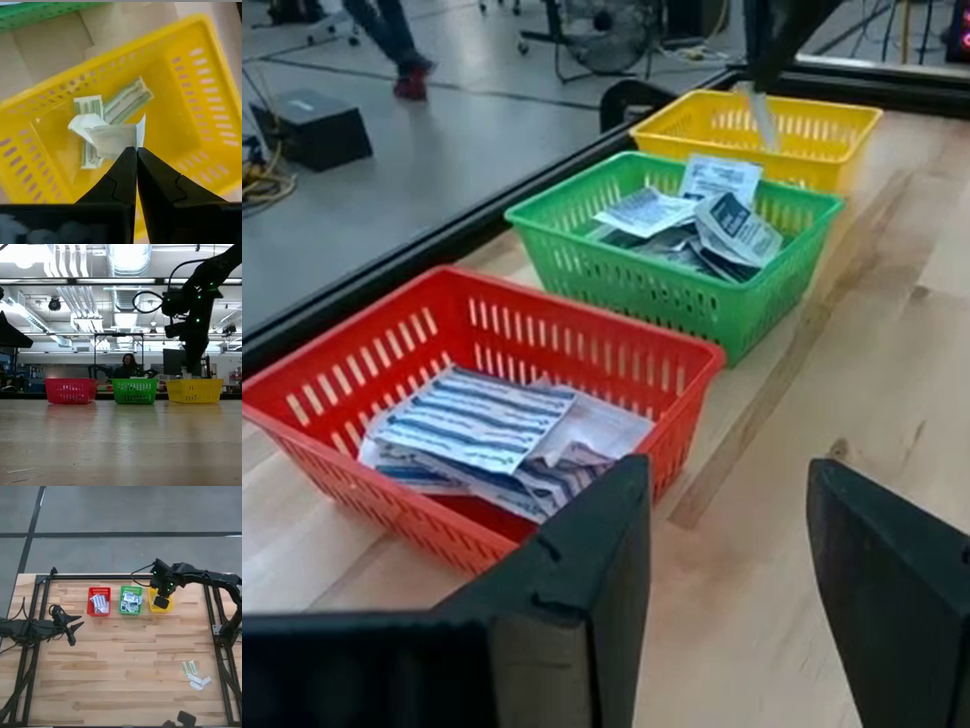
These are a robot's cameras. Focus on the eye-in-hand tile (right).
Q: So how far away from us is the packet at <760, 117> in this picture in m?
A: 0.47 m
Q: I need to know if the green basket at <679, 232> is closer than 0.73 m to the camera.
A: Yep
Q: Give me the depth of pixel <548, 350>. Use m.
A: 0.30 m
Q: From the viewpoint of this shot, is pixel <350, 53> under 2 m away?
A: Nope
